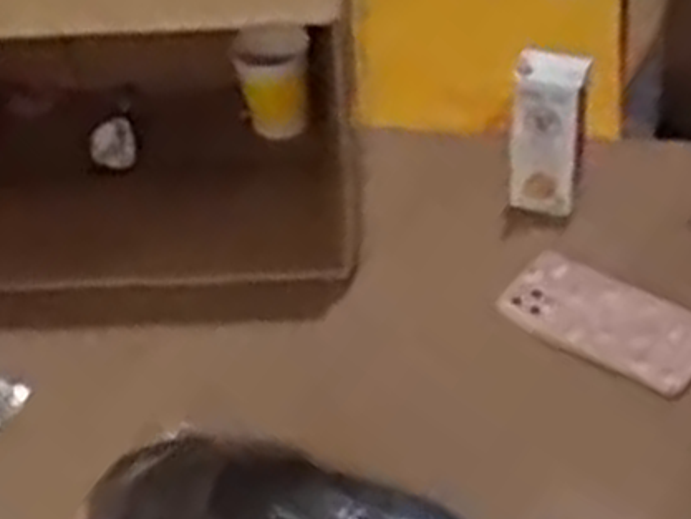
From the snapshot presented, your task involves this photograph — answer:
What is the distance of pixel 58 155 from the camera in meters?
1.12

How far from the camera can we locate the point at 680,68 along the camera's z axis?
1634mm

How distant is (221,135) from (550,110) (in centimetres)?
30.3

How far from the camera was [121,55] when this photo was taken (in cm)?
110.5

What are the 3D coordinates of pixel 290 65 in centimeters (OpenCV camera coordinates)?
(-4.4, -15.6, 108.8)

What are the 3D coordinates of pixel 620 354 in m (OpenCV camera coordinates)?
(0.197, 0.068, 0.937)

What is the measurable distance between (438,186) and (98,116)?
29.1 cm

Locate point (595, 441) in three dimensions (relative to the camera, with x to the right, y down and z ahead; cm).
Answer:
(17.7, 12.9, 92.0)

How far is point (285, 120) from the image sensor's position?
1.12 metres

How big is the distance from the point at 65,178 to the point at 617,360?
488 millimetres

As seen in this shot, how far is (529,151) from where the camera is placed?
1.01 meters

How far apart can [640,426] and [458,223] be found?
0.786 feet

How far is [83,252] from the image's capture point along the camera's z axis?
45.03 inches

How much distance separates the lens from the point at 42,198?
3.676 feet

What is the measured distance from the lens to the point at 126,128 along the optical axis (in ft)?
3.69

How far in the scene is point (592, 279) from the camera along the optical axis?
976 mm
